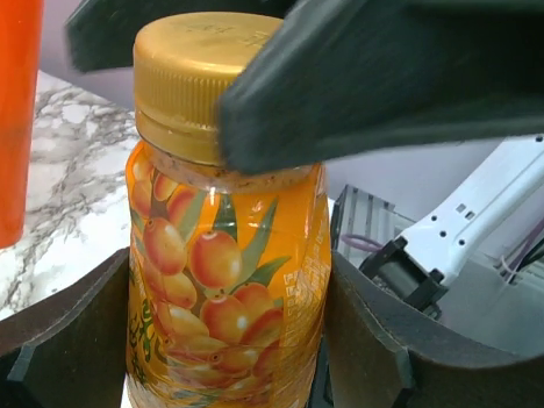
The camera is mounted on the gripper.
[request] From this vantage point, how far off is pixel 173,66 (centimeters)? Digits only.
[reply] 8
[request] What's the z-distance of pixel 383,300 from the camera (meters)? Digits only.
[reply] 0.10
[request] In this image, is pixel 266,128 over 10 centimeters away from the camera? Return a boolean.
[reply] False
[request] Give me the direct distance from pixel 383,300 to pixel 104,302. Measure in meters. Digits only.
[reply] 0.06
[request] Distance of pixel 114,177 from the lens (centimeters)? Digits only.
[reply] 62
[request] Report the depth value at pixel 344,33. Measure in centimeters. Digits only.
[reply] 6
